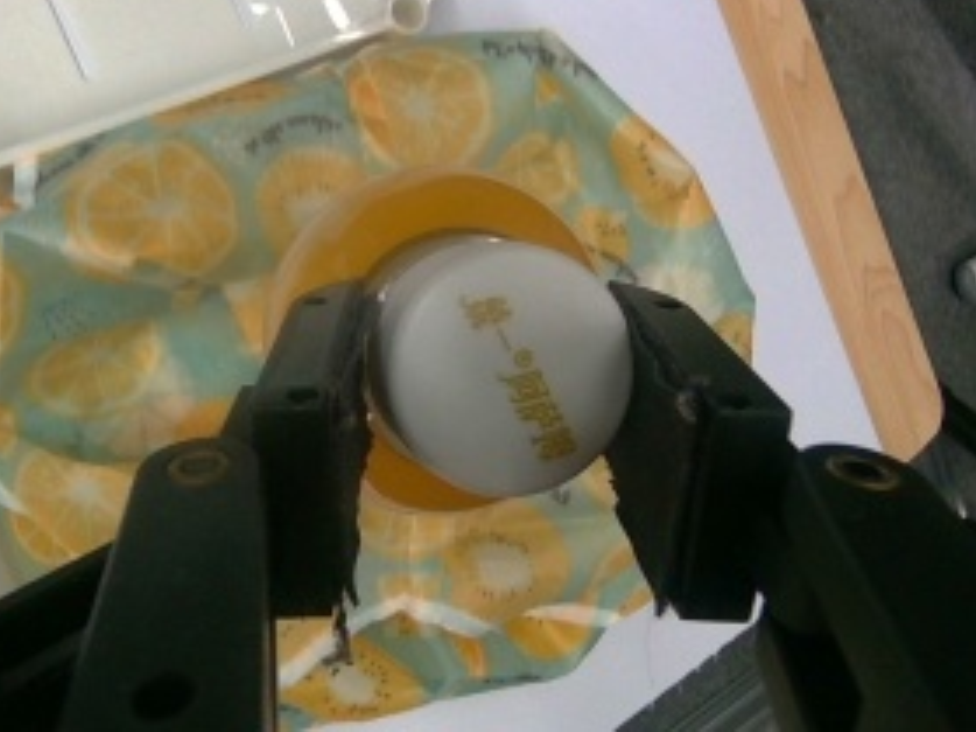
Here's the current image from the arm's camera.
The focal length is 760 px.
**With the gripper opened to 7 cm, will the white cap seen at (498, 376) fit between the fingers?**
Yep

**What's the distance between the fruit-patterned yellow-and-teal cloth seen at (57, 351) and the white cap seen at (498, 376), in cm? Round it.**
Roughly 21 cm

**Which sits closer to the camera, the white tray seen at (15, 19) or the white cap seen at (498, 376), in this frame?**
The white cap

